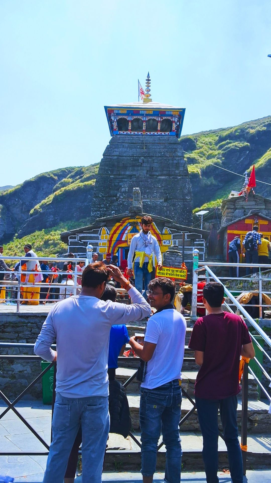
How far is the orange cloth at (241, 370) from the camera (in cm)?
418.4
